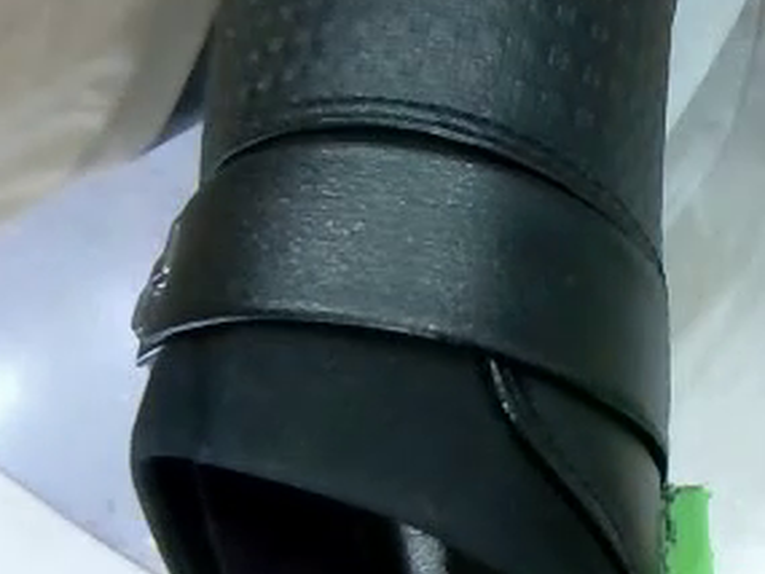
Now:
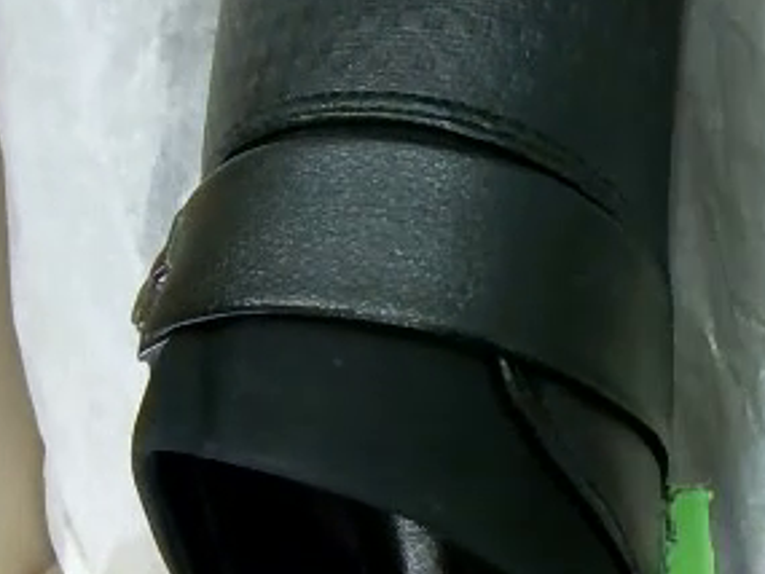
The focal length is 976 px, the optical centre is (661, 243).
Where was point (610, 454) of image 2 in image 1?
on the gripper
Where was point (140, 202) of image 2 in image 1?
hidden
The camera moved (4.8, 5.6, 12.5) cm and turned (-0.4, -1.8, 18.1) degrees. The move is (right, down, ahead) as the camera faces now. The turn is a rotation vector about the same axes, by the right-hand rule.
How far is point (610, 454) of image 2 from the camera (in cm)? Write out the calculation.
Same point in image 1: it moves with the camera, so can't triangulate
Depth: about 10.5 cm
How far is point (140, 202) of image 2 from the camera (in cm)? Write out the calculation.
Same point in image 1: hidden, so can't triangulate
Depth: about 20.2 cm
